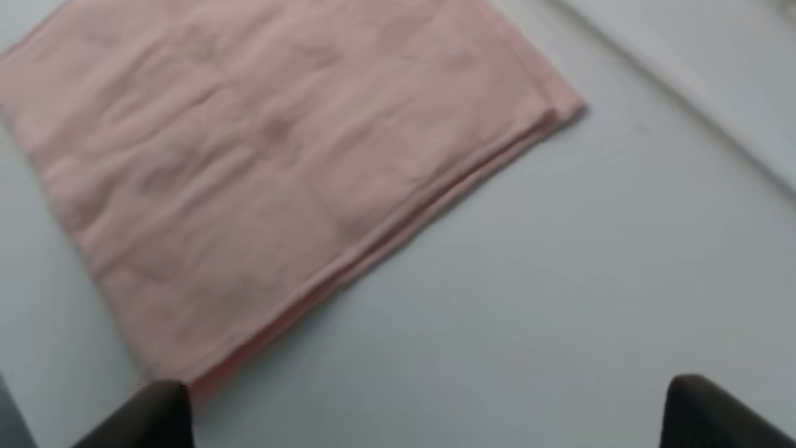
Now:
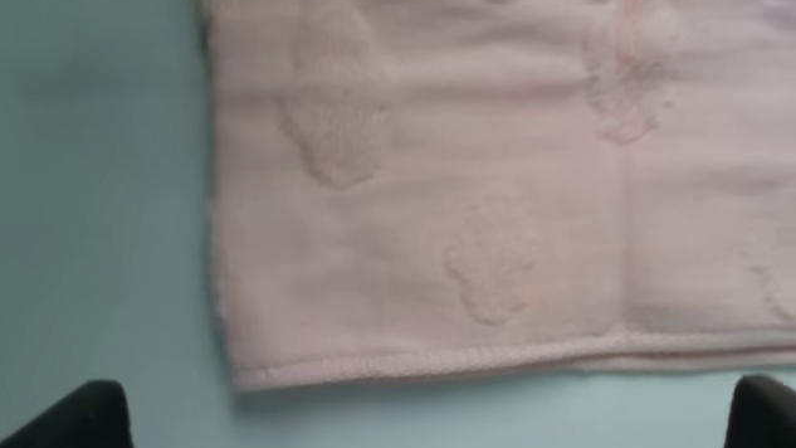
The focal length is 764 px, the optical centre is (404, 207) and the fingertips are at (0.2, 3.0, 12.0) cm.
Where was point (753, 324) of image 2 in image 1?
[405, 195]
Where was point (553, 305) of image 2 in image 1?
[304, 255]
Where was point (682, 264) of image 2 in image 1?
[354, 192]
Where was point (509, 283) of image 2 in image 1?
[273, 260]
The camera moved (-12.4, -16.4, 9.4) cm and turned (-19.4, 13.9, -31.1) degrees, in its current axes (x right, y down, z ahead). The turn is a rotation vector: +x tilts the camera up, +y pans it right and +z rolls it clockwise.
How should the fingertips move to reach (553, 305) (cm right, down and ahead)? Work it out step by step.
In image 1: (304, 255)
Lens distortion: small
With the camera's turn undone = (304, 255) rotated by (19.4, -13.9, 31.1) degrees = (165, -124)
Shift in y = -124 - 305 = -429 px
Pixels from centre = -124 - 207 = -331 px
Depth = (focal length * move down - pixels from centre * move ahead) / shift = (764 * (-16.4) - (-331) * 9.4) / (-429) = (-12529.6 - (-3111.4)) / (-429) = -9418.2 / (-429) = 22.0 cm
Right of the camera = (x - centre x) * depth / focal length = (553 - 404) * 22.0 / 764 = 4.3 cm
Down from the camera = (y - centre y) * depth / focal length = (305 - 207) * 22.0 / 764 = 2.8 cm
Offset = (right, down, depth) - fingertips = (4.3, 2.8, 22.0) - (0.2, 3.0, 12.0) = (4.1, -0.2, 10.0) cm
Between the fingers? no
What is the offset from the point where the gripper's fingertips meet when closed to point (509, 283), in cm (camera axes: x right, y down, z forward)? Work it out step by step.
In image 1: (273, 260)
Lens distortion: small
With the camera's turn undone = (273, 260) rotated by (19.4, -13.9, 31.1) degrees = (130, -140)
Shift in y = -140 - 283 = -423 px
Pixels from centre = -140 - 207 = -347 px
Depth = (focal length * move down - pixels from centre * move ahead) / shift = (764 * (-16.4) - (-347) * 9.4) / (-423) = (-12529.6 - (-3261.8)) / (-423) = -9267.8 / (-423) = 21.9 cm
Right of the camera = (x - centre x) * depth / focal length = (509 - 404) * 21.9 / 764 = 3.0 cm
Down from the camera = (y - centre y) * depth / focal length = (283 - 207) * 21.9 / 764 = 2.2 cm
Offset = (right, down, depth) - fingertips = (3.0, 2.2, 21.9) - (0.2, 3.0, 12.0) = (2.8, -0.8, 9.9) cm
Between the fingers? no
